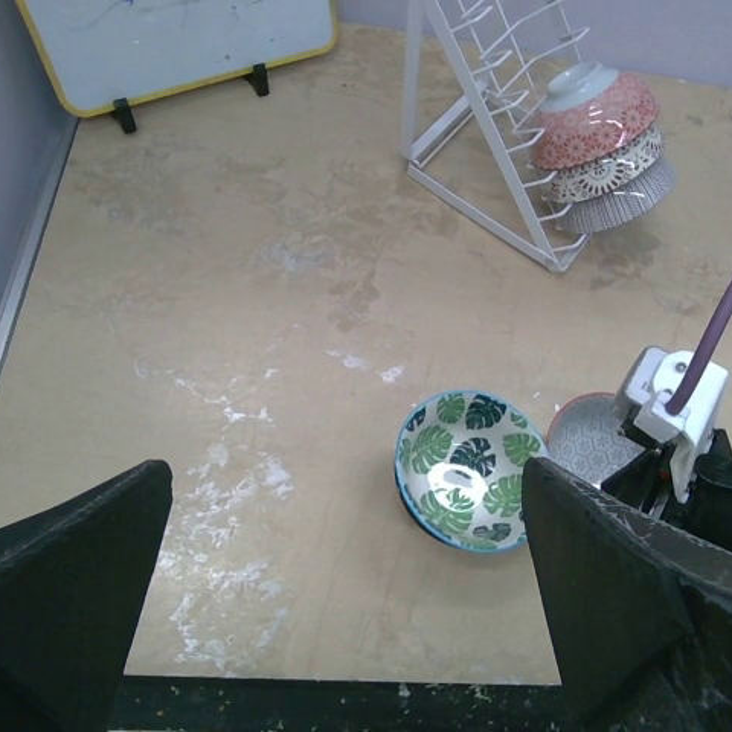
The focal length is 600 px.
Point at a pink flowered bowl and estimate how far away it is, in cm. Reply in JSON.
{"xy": [600, 107], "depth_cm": 49.5}
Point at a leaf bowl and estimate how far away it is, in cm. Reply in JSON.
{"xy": [467, 443], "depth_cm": 48.9}
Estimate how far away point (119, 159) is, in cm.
58.0
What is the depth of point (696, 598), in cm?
6.7
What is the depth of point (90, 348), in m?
0.503
